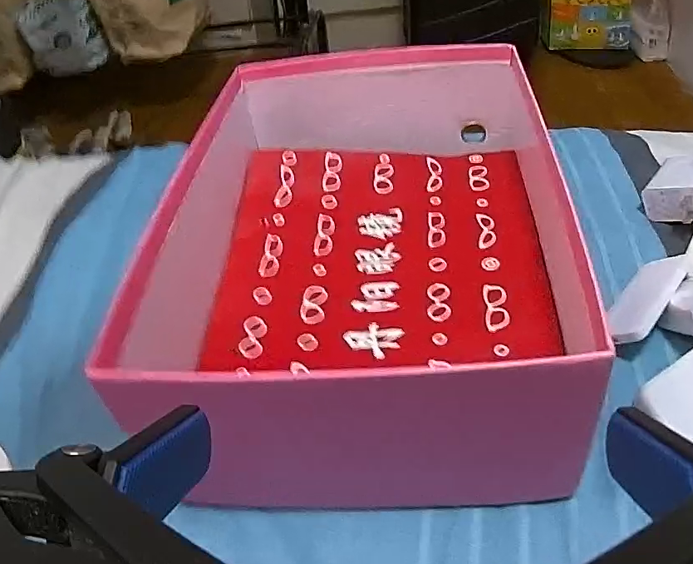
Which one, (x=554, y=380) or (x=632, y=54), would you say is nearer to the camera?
(x=554, y=380)

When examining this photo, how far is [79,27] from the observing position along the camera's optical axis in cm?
138.8

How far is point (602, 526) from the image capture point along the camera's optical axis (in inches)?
9.86

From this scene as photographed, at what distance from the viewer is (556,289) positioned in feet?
0.99

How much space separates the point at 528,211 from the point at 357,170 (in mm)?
125

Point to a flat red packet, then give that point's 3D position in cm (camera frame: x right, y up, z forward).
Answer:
(386, 269), at (2.4, 0.7, 37.1)

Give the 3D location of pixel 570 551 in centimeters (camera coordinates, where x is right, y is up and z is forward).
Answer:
(9.7, -12.1, 24.5)

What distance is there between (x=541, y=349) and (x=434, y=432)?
0.10m

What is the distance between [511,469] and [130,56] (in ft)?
4.83

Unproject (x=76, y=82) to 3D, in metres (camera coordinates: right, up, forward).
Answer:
(-0.880, 0.627, 1.793)

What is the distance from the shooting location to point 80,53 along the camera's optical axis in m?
1.43

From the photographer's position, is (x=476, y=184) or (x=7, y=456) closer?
(x=7, y=456)

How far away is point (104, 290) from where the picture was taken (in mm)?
432

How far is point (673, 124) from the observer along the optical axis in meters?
1.34

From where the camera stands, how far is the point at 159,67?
5.902 ft

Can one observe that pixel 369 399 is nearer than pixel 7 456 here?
Yes

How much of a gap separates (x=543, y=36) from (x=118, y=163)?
1.47 m

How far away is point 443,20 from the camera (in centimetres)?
146.4

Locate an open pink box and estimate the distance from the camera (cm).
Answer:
(395,427), 22.6 cm
